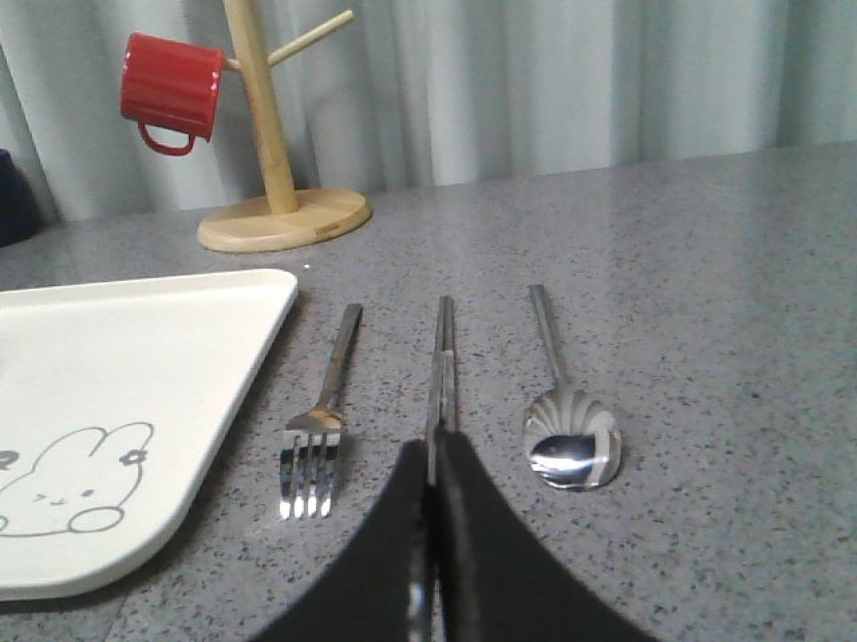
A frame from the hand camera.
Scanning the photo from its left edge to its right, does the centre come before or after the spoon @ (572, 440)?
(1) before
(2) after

(1)

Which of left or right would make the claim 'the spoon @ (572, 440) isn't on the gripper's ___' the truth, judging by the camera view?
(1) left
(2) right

(1)

